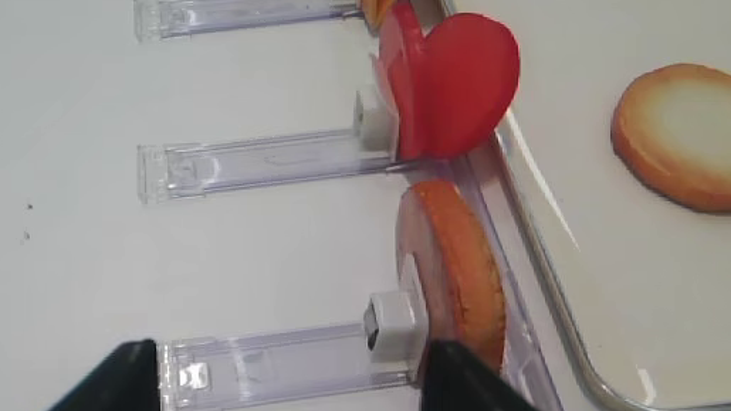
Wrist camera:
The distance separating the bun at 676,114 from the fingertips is 36 centimeters.
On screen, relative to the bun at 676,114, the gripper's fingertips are lower.
